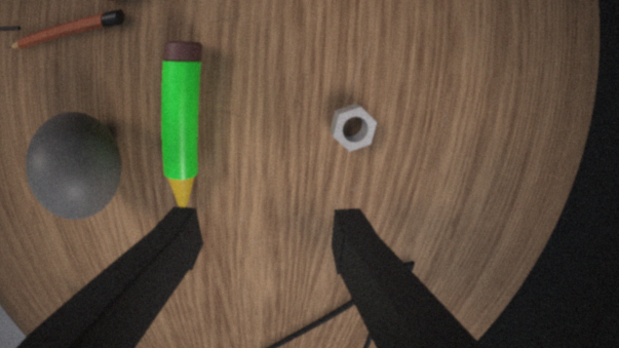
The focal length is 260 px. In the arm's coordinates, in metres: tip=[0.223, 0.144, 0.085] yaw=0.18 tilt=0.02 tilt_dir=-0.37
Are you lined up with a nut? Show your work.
Nut: at (358, 138)
Where the gripper would land: (270, 177)
Error right in the picture ~ 0.045 m
Error up in the picture ~ 0.022 m
Picture right, in the arm's axes = (cos(yaw), sin(yaw)) = (cos(0.18), sin(0.18)) = (0.984, 0.179)
Picture up, in the arm's axes = (-sin(yaw), cos(yaw)) = (-0.179, 0.984)
Move = error right * picture right + error up * picture up = 0.045 * (0.984, 0.179) + 0.022 * (-0.179, 0.984) = (0.040, 0.030) m
Target = tip + move = (0.223, 0.144) + (0.040, 0.030) = (0.263, 0.174) m
Length of the move = sqrt(0.040**2 + 0.030**2) = 0.050 m
Lined up (within 0.02 m)? 0.050 >= 0.02, so no
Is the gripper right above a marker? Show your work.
Marker: at (181, 115)
Where the gripper would land: (270, 177)
Error right in the picture ~ -0.038 m
Error up in the picture ~ 0.037 m
Picture right, in the arm's axes = (cos(yaw), sin(yaw)) = (cos(0.18), sin(0.18)) = (0.984, 0.179)
Picture up, in the arm's axes = (-sin(yaw), cos(yaw)) = (-0.179, 0.984)
Move = error right * picture right + error up * picture up = -0.038 * (0.984, 0.179) + 0.037 * (-0.179, 0.984) = (-0.044, 0.030) m
Target = tip + move = (0.223, 0.144) + (-0.044, 0.030) = (0.179, 0.174) m
Length of the move = sqrt((-0.044)**2 + 0.030**2) = 0.053 m
Lined up (within 0.02 m)? 0.053 >= 0.02, so no
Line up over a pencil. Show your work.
Pencil: at (72, 28)
Where the gripper would land: (270, 177)
Error right in the picture ~ -0.112 m
Error up in the picture ~ 0.090 m
Picture right, in the arm's axes = (cos(yaw), sin(yaw)) = (cos(0.18), sin(0.18)) = (0.984, 0.179)
Picture up, in the arm's axes = (-sin(yaw), cos(yaw)) = (-0.179, 0.984)
Move = error right * picture right + error up * picture up = -0.112 * (0.984, 0.179) + 0.090 * (-0.179, 0.984) = (-0.126, 0.069) m
Target = tip + move = (0.223, 0.144) + (-0.126, 0.069) = (0.097, 0.213) m
Length of the move = sqrt((-0.126)**2 + 0.069**2) = 0.144 m
Lined up before moving (within 0.02 m)? 0.144 >= 0.02, so no
